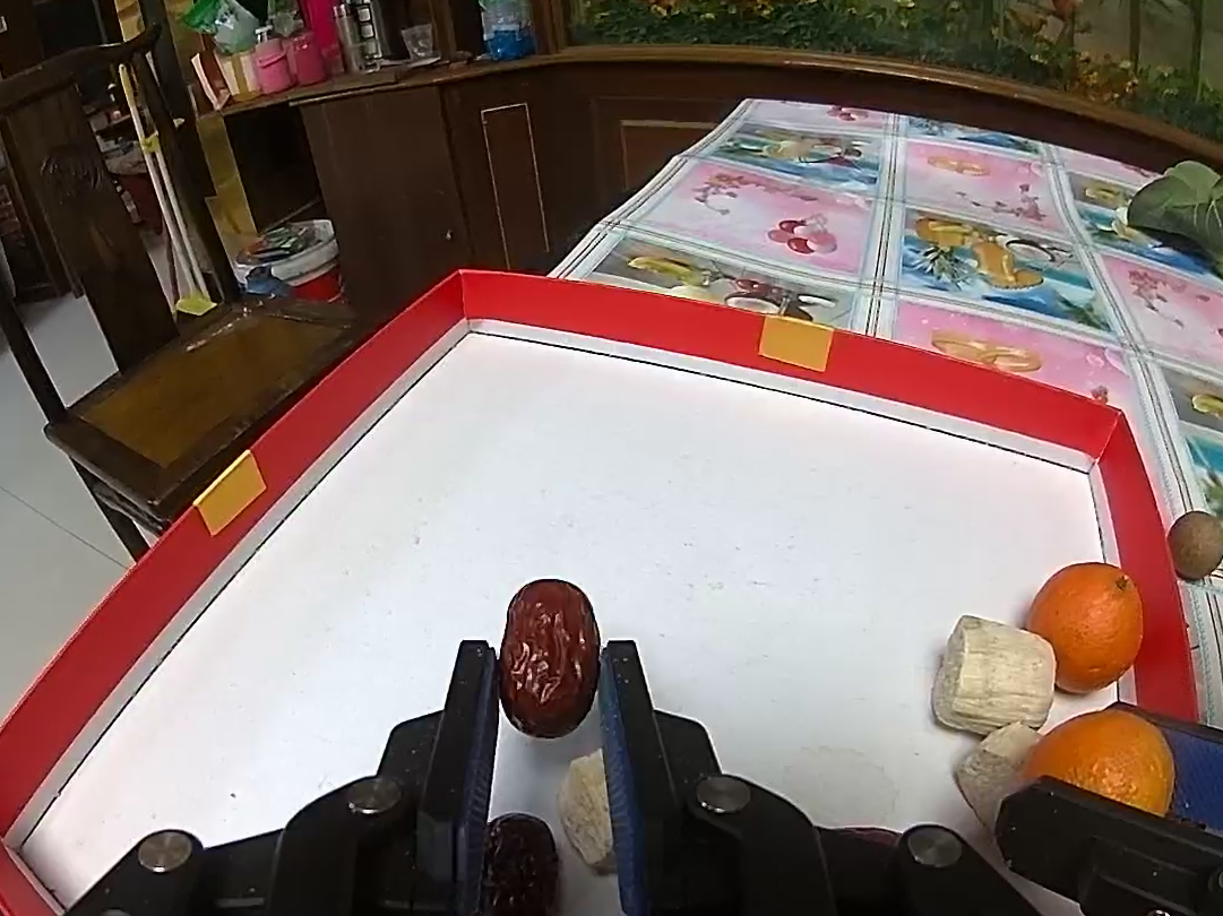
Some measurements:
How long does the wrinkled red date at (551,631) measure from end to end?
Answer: Roughly 2.8 centimetres at its longest.
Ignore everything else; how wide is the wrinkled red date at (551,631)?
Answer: I'd estimate 1.6 centimetres.
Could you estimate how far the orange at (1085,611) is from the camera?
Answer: 12.6 centimetres or so.
